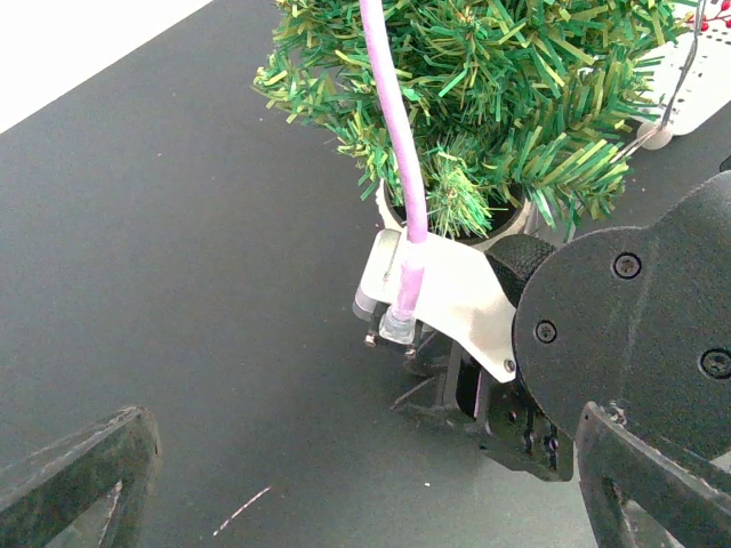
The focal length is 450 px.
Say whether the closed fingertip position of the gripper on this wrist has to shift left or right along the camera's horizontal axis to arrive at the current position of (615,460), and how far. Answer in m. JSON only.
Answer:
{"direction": "right", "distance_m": 0.044}

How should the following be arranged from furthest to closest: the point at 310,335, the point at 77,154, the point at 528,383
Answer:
1. the point at 77,154
2. the point at 310,335
3. the point at 528,383

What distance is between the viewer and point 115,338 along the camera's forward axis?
0.344 m

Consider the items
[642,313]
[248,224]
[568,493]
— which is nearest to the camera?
[642,313]

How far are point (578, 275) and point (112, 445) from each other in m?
0.110

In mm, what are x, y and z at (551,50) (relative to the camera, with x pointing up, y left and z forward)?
(81, -66, 159)

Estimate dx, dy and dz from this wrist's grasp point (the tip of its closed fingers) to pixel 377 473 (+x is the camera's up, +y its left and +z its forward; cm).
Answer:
(-8.9, -0.6, 18.4)

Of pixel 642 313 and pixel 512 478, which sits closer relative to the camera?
pixel 642 313

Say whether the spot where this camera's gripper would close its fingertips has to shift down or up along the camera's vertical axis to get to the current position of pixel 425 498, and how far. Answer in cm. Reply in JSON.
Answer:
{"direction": "down", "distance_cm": 10.1}

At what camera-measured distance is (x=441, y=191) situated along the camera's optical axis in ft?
0.613

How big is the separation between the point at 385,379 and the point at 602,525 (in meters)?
0.230

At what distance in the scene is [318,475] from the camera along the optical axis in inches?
11.11

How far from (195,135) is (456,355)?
0.372m

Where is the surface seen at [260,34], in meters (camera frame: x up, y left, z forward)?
(0.296, 0.129, 0.543)

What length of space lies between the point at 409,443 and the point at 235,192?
0.267 metres

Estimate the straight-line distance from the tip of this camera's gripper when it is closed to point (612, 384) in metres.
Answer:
0.062

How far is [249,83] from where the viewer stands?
494 mm

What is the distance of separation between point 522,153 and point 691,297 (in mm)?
113

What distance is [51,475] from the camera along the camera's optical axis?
66mm

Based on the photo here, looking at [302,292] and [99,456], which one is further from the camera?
[302,292]

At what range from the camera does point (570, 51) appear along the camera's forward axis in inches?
6.41

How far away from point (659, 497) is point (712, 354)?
0.143 feet

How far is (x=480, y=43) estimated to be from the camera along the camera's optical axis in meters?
0.150

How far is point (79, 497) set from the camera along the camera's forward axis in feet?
0.231

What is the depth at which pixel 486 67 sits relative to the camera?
6.25 inches

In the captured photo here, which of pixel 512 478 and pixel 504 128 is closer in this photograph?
pixel 504 128

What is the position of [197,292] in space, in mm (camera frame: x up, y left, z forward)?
(-12, 136, 359)
